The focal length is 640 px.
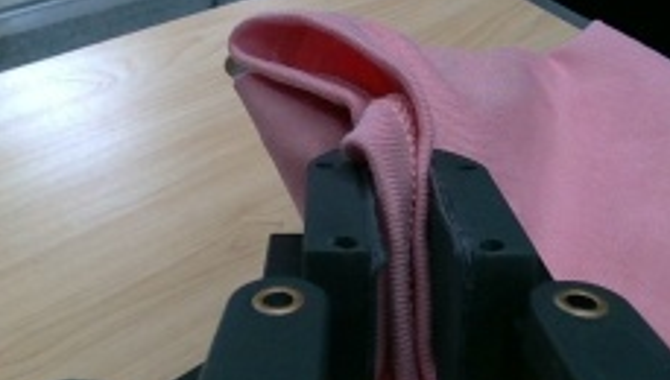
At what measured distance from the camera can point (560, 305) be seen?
73 millimetres

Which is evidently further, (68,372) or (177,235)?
(177,235)

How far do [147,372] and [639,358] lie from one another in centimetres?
24.8

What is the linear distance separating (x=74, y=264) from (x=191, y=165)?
0.288 ft

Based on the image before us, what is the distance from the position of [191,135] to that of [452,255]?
32.4 cm

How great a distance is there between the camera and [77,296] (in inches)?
11.85

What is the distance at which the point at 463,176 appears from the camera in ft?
0.331

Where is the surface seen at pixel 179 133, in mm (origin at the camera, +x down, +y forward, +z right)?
(-35, 388, -95)

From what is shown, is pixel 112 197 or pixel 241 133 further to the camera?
pixel 241 133

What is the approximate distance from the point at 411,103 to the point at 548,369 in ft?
0.222

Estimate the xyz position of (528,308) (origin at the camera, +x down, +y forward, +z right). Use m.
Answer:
(0.014, 0.074, 0.022)

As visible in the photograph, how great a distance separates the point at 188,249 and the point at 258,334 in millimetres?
268

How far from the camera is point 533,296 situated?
0.075 meters

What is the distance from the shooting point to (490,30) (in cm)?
50.3

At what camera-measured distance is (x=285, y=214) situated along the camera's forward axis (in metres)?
0.347

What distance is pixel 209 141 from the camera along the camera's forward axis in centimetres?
38.5

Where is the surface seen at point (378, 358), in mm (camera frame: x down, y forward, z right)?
(23, 88, 6)

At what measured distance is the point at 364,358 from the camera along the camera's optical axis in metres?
0.081

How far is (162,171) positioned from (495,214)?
302mm

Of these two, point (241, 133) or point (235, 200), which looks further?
point (241, 133)

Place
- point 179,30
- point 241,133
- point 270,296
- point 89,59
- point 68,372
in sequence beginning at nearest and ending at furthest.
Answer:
point 270,296 < point 68,372 < point 241,133 < point 89,59 < point 179,30

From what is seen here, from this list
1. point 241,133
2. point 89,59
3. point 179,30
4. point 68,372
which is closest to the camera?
point 68,372

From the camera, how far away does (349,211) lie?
8.8 cm
